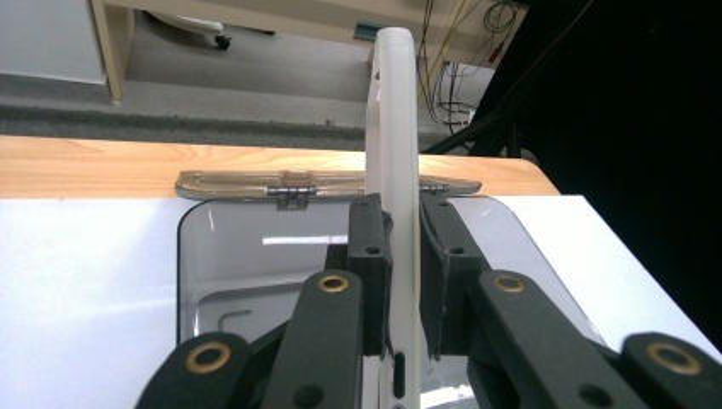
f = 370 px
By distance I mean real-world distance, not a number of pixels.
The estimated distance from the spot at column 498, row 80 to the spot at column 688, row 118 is 0.570 meters.
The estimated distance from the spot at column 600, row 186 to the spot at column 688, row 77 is 0.399 meters.
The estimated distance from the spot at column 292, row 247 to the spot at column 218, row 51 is 1.644 meters.
